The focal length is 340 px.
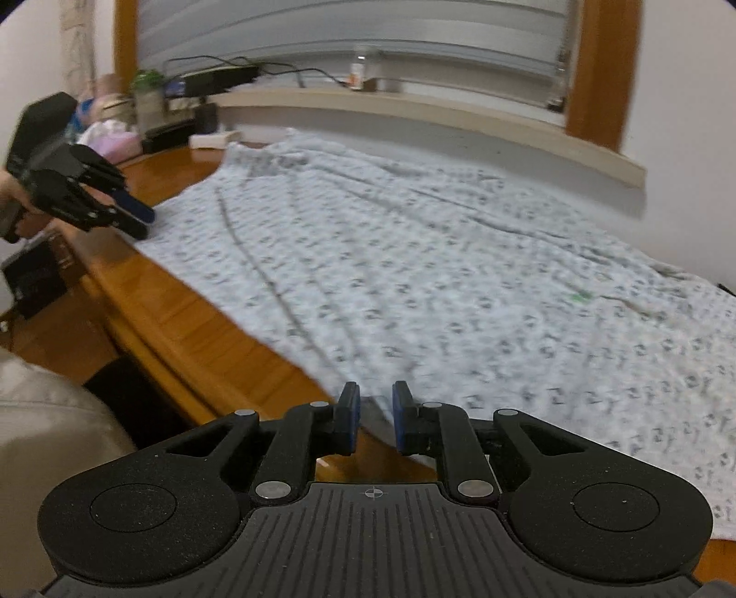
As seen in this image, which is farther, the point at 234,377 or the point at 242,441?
the point at 234,377

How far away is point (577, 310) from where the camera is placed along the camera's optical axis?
245 mm

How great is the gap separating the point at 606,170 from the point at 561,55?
179mm

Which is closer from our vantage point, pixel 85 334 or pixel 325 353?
pixel 325 353

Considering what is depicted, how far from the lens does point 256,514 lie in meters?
0.050

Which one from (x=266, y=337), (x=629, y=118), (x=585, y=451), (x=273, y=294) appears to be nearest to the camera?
(x=585, y=451)

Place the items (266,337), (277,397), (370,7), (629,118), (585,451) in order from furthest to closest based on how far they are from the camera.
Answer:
(370,7)
(629,118)
(266,337)
(277,397)
(585,451)

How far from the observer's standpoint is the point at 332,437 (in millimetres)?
87

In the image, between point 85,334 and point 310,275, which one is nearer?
point 310,275

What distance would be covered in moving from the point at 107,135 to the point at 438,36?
717 millimetres

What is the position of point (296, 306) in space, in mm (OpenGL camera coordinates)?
(-56, -1, -236)

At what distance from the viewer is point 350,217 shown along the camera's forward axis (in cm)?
33.3

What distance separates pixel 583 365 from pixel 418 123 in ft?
1.382

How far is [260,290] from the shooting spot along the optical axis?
0.817ft

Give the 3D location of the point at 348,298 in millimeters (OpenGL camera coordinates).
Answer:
(-20, 4, -244)

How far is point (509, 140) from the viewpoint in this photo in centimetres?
41.2

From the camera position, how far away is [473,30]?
15.45 inches

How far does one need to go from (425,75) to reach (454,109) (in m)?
0.163

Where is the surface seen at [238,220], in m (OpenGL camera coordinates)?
(-0.141, 0.086, -0.325)

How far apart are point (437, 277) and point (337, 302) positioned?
0.271 ft

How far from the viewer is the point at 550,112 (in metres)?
0.434

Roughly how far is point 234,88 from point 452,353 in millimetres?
683

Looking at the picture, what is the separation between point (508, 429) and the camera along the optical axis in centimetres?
7.7
